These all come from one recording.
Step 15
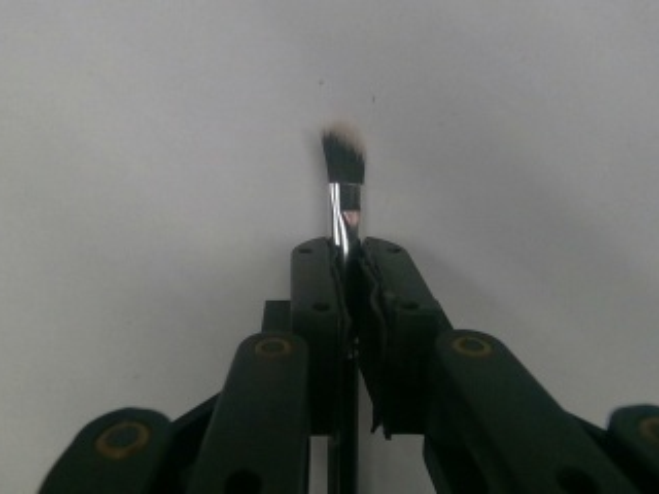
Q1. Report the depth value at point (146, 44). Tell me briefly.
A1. Around 10.5 cm.

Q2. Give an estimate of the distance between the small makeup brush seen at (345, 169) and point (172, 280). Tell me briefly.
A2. Roughly 5.1 cm.

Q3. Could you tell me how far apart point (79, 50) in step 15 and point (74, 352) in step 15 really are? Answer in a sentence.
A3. The distance is about 7.4 cm.

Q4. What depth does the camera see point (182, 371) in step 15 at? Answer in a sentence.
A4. It's about 11.1 cm away.

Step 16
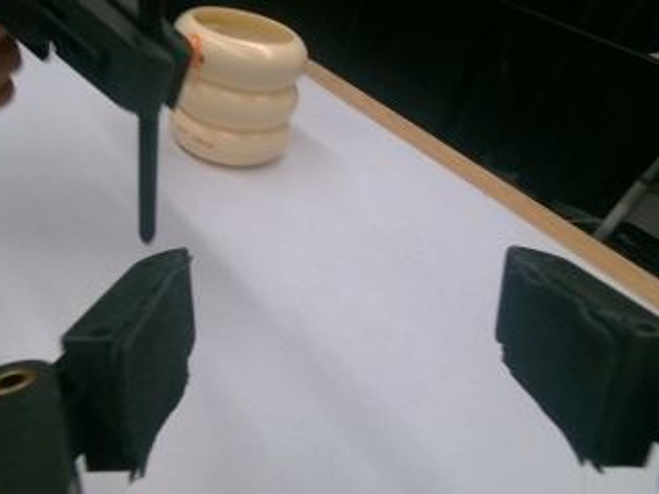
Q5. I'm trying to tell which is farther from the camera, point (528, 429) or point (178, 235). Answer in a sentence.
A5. Point (178, 235) is further.

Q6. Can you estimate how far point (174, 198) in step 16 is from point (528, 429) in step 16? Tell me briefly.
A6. Best guess: 26.6 cm.

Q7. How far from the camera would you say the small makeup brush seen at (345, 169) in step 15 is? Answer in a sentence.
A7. The camera is 10.9 cm from the small makeup brush seen at (345, 169) in step 15.

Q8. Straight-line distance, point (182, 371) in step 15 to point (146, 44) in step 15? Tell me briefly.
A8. About 8.1 cm.

